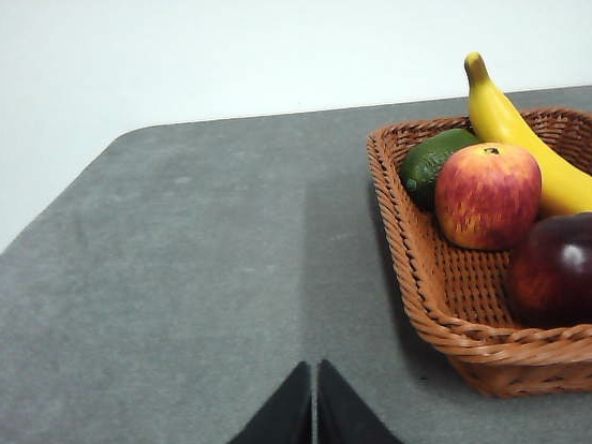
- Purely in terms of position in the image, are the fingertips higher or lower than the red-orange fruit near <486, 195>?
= lower
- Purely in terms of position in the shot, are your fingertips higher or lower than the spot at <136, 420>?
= higher
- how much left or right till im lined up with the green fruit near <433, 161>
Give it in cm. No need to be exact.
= 9 to the right
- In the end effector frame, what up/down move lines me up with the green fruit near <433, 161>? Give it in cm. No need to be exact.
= 1 up
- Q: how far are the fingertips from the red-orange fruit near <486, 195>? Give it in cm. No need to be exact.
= 23
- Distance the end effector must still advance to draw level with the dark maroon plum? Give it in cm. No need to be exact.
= 12
